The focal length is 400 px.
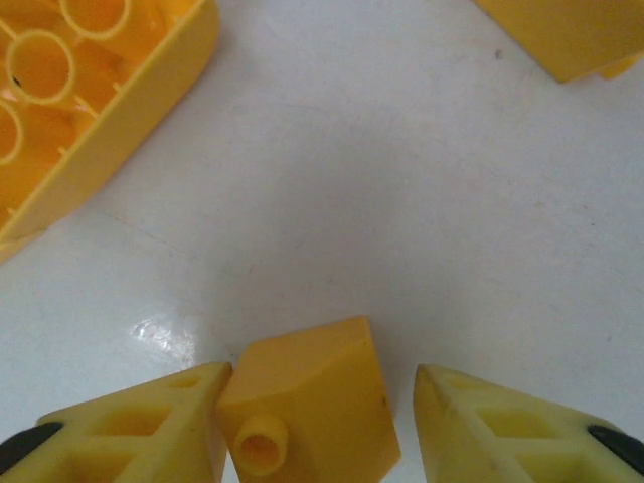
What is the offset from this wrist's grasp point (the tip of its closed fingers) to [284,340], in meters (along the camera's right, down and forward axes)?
(-0.010, -0.010, 0.002)

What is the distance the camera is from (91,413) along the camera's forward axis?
0.07m

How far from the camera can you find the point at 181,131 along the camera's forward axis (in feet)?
0.30

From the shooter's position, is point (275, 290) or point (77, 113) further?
point (275, 290)

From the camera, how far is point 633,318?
9.5 cm

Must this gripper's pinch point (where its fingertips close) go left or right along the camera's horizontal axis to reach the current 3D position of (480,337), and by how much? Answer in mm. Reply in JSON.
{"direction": "right", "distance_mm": 38}

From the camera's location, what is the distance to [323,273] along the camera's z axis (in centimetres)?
9.7

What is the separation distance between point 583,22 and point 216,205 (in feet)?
0.27

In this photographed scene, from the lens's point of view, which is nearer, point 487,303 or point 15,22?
point 15,22

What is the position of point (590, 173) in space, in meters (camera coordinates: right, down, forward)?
(0.062, -0.016, 0.090)

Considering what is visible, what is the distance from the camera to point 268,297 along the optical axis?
0.10m

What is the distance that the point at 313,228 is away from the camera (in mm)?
95

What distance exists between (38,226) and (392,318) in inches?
3.26

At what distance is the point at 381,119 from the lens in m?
0.09

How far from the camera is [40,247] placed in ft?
0.33

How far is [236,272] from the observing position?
0.321 ft

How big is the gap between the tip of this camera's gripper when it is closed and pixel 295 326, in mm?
15

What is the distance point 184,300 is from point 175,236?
0.02m

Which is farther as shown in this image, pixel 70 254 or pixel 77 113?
pixel 70 254

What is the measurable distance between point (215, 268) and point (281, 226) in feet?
0.06

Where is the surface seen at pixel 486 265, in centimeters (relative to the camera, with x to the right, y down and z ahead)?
(4.0, 0.6, 9.5)

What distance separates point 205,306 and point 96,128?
4.8 centimetres

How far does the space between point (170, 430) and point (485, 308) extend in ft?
0.24

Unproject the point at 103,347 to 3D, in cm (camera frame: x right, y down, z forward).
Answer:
(-5.7, 2.8, 10.3)
